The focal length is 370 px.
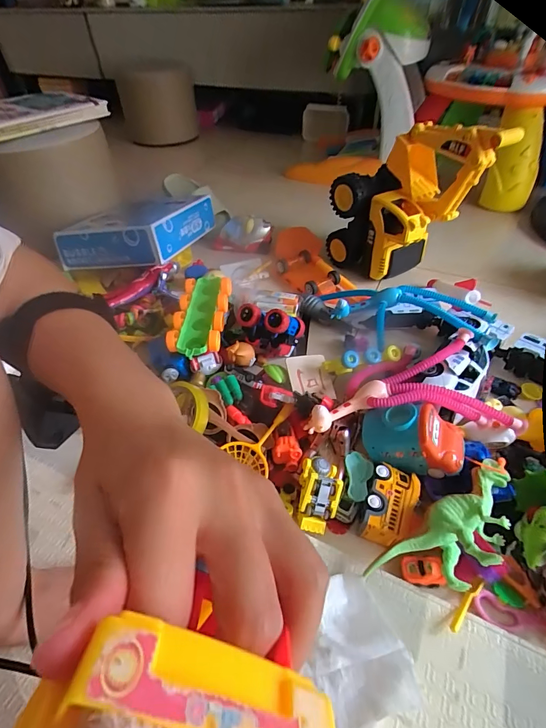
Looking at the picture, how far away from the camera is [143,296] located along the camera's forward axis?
73.3cm

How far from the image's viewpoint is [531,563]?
39.1cm

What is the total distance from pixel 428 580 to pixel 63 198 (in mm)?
995

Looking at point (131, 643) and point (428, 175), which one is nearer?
point (131, 643)

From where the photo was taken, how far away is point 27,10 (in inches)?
71.69

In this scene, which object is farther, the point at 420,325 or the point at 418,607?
the point at 420,325

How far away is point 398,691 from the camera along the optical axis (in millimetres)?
330

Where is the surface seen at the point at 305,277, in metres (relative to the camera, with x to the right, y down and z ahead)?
(0.073, -0.194, 0.829)

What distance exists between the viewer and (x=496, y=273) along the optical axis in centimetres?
85.0

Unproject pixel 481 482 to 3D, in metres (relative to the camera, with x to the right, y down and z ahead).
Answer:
(0.241, 0.137, 0.430)

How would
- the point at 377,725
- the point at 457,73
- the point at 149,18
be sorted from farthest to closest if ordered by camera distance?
the point at 149,18, the point at 457,73, the point at 377,725

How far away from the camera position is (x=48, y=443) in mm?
262

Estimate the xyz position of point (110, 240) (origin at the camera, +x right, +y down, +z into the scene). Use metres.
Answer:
(-0.332, -0.253, 0.760)

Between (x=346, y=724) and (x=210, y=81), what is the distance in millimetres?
2061

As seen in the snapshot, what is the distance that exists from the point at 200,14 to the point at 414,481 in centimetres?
184.3

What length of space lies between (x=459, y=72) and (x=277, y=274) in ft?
2.684

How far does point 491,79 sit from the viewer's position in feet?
3.097

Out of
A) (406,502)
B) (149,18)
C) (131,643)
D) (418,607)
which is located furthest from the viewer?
(149,18)

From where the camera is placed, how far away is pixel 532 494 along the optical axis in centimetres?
44.0

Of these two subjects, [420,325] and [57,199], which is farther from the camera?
[57,199]

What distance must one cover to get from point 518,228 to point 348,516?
3.378 ft

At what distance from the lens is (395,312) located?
0.662m

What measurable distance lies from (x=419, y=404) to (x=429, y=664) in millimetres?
264
